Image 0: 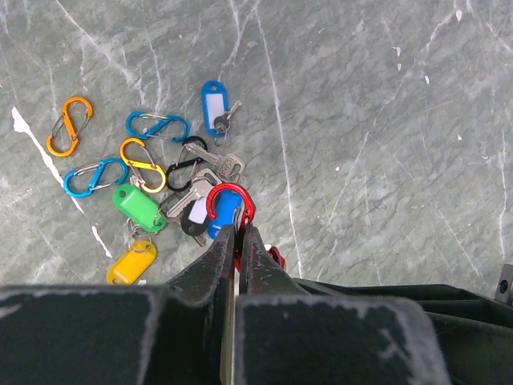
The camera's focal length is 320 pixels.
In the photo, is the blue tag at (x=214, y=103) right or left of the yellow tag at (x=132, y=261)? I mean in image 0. right
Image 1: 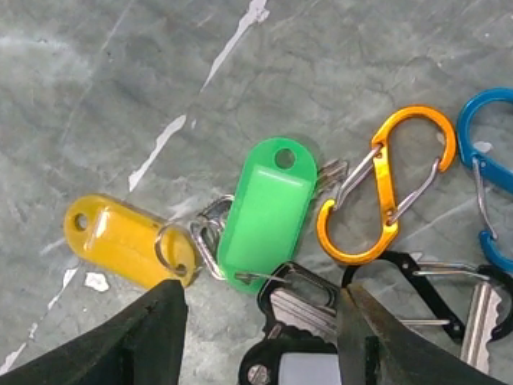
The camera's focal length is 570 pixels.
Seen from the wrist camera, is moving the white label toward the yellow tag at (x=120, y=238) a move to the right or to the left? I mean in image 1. left
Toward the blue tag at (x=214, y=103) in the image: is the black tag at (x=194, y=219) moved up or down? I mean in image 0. up
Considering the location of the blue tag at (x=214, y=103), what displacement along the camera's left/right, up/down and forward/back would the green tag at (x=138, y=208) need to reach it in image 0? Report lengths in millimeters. 61 mm right, 90 mm up and 11 mm forward
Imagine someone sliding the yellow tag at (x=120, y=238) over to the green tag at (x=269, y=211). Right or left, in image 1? right
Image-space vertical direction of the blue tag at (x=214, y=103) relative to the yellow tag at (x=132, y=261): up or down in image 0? up
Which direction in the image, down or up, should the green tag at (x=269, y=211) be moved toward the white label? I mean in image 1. down
